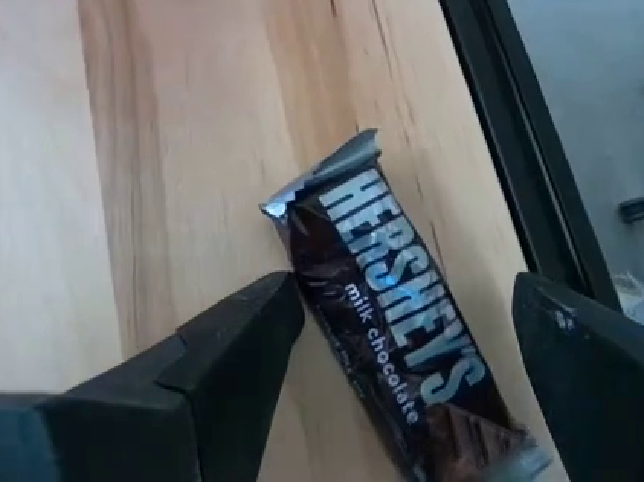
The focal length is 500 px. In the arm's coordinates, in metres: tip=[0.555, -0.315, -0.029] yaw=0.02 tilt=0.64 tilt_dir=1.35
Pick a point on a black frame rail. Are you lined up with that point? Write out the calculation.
Black frame rail: pixel (511, 147)
Where the gripper would land if it went straight down: (407, 297)
Offset right in the picture ≈ 0.032 m
Offset up in the picture ≈ 0.041 m
Picture right, in the arm's axes = (cos(yaw), sin(yaw)) = (cos(0.02), sin(0.02)) = (1.000, 0.020)
Picture up, in the arm's axes = (-sin(yaw), cos(yaw)) = (-0.020, 1.000)
Move = offset right · picture right + offset up · picture up = 0.032 · (1.000, 0.020) + 0.041 · (-0.020, 1.000) = (0.031, 0.042) m
Goal = tip + move = (0.555, -0.315) + (0.031, 0.042) = (0.586, -0.273) m
Length of the move = √(0.031² + 0.042²) = 0.052 m
Lined up (within 0.02 m)? 0.052 ≥ 0.02, so no
